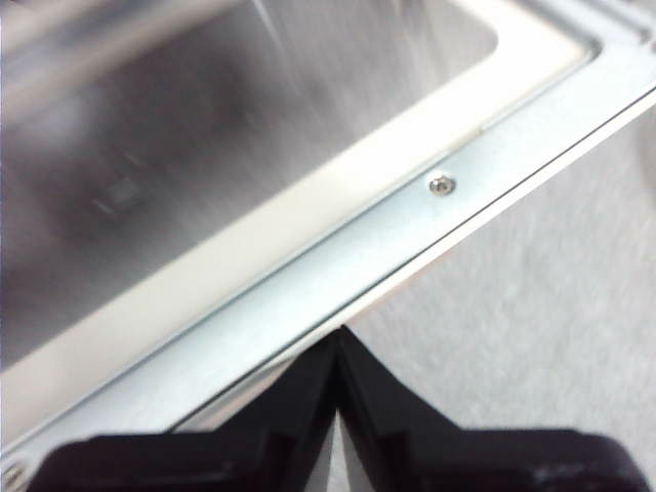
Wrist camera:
Q1. I'd like the distance from the camera to the surface at (271, 368). Use inches. Round it.
A1. The surface at (271, 368) sits about 5 in away.

Q2. I'd like the distance from the camera to the surface at (103, 448). Use inches. Round it.
A2. The surface at (103, 448) sits about 2 in away.

Q3. I'd like the distance from the camera to the surface at (213, 281). Use inches. Round it.
A3. The surface at (213, 281) sits about 5 in away.

Q4. I'd like the distance from the camera to the surface at (508, 43). Use inches. Round it.
A4. The surface at (508, 43) sits about 6 in away.

Q5. I'd like the distance from the camera to the surface at (264, 466). Use inches. Round it.
A5. The surface at (264, 466) sits about 2 in away.

Q6. I'd like the distance from the camera to the surface at (568, 275). Use inches. Round it.
A6. The surface at (568, 275) sits about 10 in away.

Q7. Not the pixel distance, the real one: how far is the surface at (378, 229) from the surface at (508, 43) (inches)? Round it.
A7. About 3 in.

Q8. Checking: how far is the surface at (378, 229) from my camera right now (inches)? Round it.
A8. I'd estimate 5 in.

